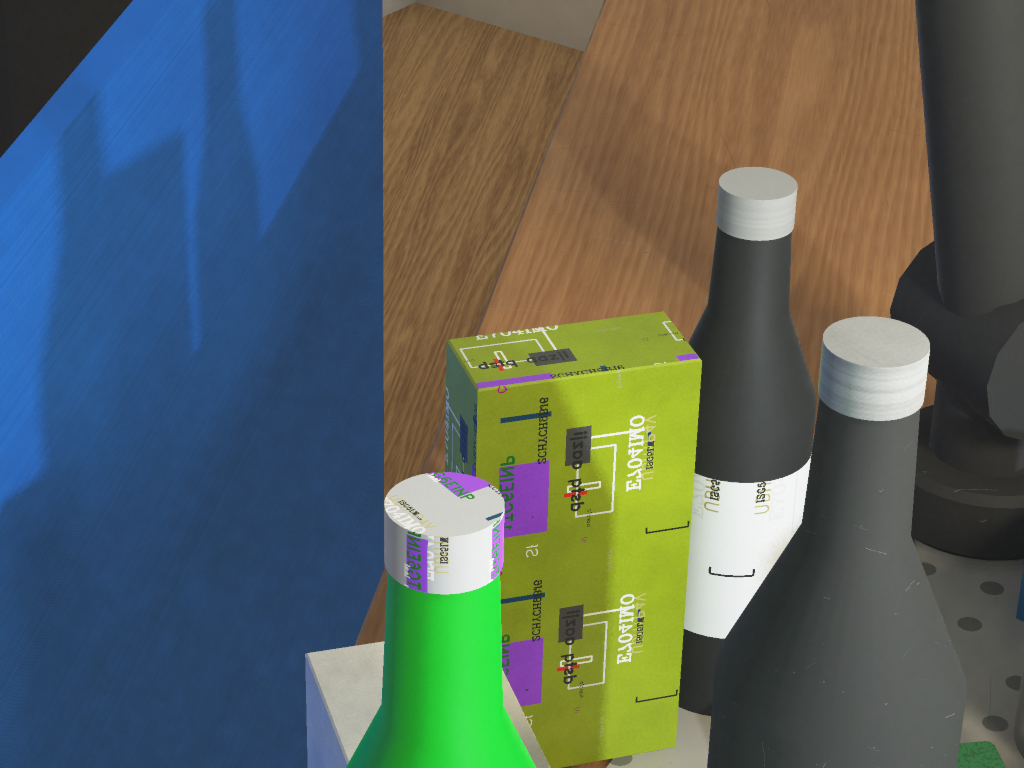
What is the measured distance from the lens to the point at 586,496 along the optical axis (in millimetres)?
952

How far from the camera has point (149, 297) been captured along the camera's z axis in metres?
1.440

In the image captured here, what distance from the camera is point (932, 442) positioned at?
1.169 m

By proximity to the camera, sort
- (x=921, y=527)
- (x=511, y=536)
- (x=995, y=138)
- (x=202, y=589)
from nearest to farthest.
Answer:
(x=511, y=536) → (x=995, y=138) → (x=921, y=527) → (x=202, y=589)

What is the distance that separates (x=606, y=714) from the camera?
100.8 centimetres

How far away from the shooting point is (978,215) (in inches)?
42.50

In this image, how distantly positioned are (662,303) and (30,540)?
14.27 inches

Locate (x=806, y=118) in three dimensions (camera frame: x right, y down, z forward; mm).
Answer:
(187, -169, 1596)

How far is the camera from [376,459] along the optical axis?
7.163ft

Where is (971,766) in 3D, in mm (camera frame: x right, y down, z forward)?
(175, 146, 959)

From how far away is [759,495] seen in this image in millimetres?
993

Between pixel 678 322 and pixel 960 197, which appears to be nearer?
pixel 960 197

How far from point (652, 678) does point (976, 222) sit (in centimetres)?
24.8

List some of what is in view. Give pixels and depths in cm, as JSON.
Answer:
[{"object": "bottle", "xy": [744, 419], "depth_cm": 97.8}]

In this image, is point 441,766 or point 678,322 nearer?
point 441,766

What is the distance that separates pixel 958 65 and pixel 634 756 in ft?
1.032

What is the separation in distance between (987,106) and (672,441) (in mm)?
217

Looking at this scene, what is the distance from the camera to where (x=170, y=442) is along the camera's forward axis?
59.70 inches
